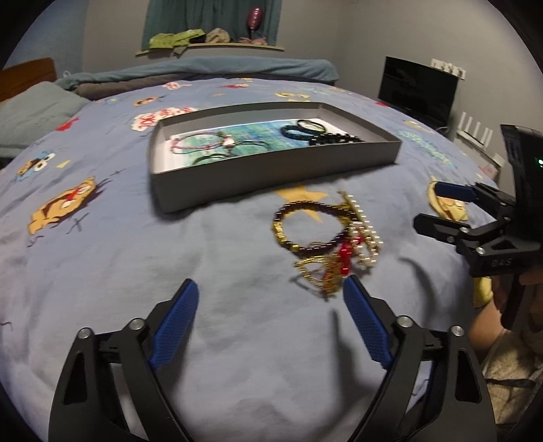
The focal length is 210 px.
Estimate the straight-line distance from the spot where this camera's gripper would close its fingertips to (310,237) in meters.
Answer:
0.046

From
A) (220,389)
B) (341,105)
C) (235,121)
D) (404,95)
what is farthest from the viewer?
(404,95)

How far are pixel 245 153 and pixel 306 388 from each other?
9.03 inches

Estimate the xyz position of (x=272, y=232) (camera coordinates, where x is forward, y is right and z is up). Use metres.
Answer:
(0.151, 0.000, -0.005)

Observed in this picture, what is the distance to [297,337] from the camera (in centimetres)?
11.1

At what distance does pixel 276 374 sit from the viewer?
94mm

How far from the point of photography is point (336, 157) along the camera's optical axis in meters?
0.191

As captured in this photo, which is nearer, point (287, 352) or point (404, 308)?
point (287, 352)

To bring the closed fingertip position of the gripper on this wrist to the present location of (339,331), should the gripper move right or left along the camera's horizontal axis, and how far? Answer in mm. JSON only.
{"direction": "right", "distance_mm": 44}

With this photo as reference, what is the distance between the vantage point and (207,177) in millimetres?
147

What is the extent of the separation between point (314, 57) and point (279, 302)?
9.158 feet

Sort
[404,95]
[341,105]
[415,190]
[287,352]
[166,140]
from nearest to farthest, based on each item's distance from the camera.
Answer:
[287,352] < [415,190] < [166,140] < [341,105] < [404,95]

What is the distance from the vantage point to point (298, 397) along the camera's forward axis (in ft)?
0.277

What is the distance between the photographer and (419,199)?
20.6cm

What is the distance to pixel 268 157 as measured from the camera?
15.8cm

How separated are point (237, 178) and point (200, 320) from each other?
10.6cm

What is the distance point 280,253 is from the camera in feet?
0.468

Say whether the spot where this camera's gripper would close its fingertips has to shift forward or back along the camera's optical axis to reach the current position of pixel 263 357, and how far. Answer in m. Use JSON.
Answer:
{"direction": "back", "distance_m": 0.030}

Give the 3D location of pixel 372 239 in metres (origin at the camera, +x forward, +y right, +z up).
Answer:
(0.154, 0.081, -0.012)

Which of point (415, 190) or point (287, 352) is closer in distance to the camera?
point (287, 352)

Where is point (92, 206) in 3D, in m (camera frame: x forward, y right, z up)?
(0.140, -0.166, 0.017)

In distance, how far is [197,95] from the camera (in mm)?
539

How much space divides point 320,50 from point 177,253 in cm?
282.7

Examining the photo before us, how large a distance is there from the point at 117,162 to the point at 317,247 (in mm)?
259

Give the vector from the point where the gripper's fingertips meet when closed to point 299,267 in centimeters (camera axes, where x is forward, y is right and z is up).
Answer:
(0.8, 1.9, 0.6)

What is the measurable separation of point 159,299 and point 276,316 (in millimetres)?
71

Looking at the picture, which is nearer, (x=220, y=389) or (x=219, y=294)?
(x=220, y=389)
